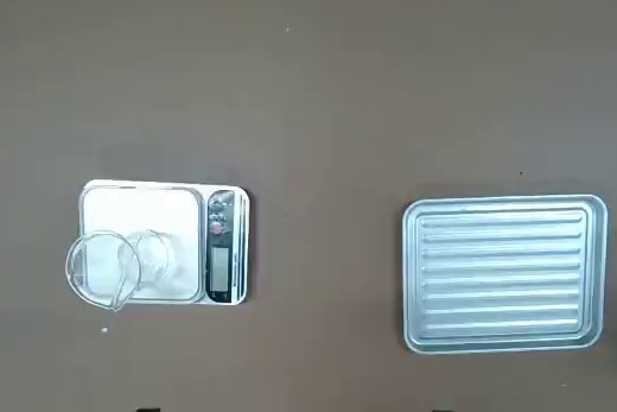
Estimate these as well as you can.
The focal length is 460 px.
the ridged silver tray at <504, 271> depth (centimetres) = 58.9
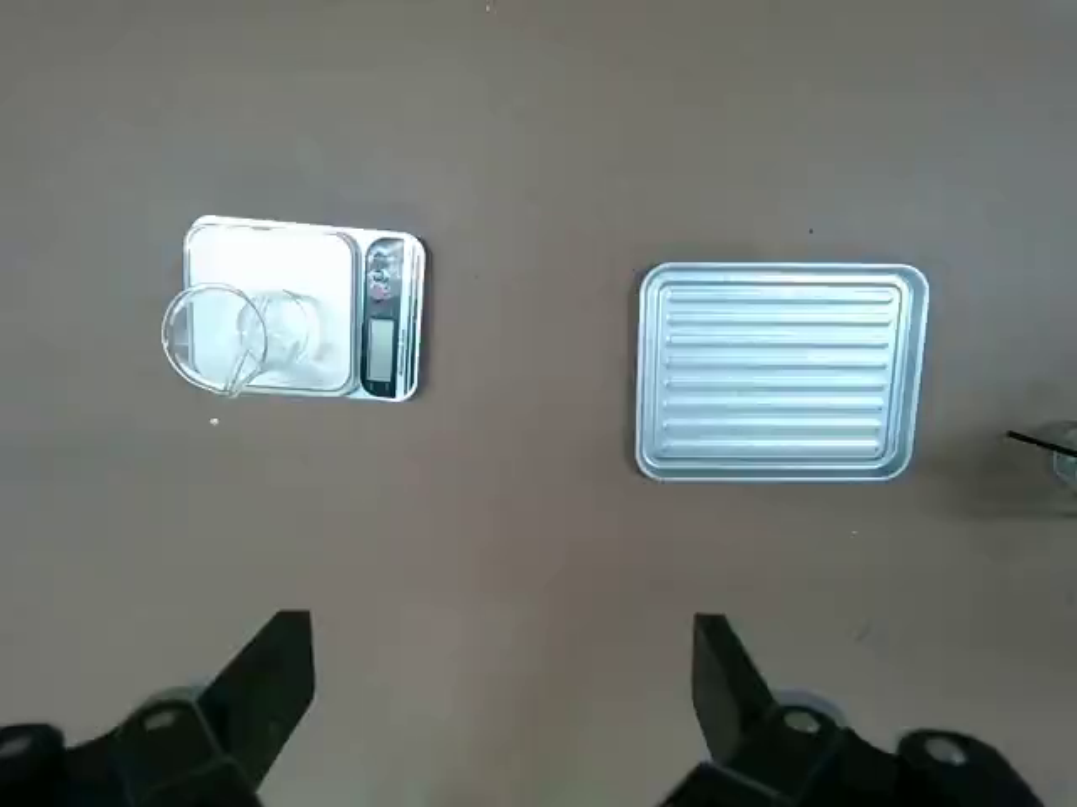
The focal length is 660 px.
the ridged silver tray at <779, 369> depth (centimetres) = 59.6
